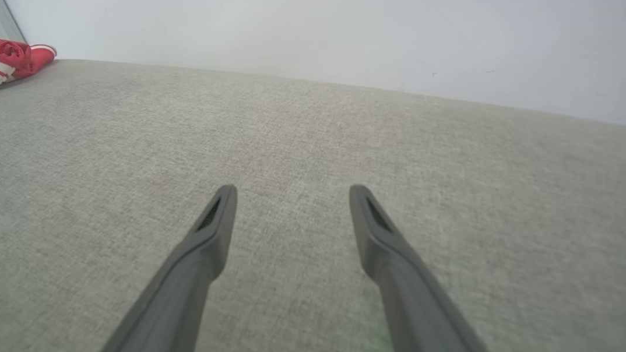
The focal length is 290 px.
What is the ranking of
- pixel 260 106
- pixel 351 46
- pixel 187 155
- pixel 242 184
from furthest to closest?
pixel 351 46 → pixel 260 106 → pixel 187 155 → pixel 242 184

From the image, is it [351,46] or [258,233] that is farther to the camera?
[351,46]

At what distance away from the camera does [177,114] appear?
0.214 m

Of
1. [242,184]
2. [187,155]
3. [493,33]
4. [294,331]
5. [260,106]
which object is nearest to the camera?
[294,331]

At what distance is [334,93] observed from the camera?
0.856 feet

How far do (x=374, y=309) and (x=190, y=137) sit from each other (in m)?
0.153

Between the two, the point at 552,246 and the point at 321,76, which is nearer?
the point at 552,246

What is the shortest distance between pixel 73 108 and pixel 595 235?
354 millimetres

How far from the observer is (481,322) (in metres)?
0.098

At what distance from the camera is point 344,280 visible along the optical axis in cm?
10.8

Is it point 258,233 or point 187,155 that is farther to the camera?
point 187,155

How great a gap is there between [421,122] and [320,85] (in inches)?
4.25

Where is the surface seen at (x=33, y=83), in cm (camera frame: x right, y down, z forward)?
(-31.3, -10.4, 28.4)

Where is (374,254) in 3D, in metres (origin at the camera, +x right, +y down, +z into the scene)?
(0.017, 0.022, 0.082)

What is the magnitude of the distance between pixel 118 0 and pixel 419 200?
65.7 cm

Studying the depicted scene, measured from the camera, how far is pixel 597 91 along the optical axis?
0.382 metres

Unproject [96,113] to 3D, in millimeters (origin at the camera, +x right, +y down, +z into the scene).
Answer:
(-175, -51, 214)

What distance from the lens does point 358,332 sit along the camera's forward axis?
3.66 inches

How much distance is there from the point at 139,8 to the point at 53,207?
53.6 centimetres

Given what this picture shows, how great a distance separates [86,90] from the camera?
0.260 m

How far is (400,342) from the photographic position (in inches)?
2.63

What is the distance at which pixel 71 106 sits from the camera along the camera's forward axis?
0.744 feet

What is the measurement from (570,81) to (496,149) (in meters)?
0.316
